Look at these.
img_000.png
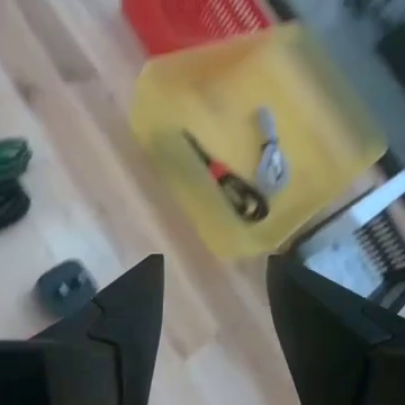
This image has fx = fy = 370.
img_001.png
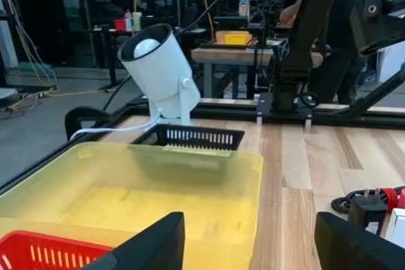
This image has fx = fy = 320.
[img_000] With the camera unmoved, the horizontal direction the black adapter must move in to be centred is right.
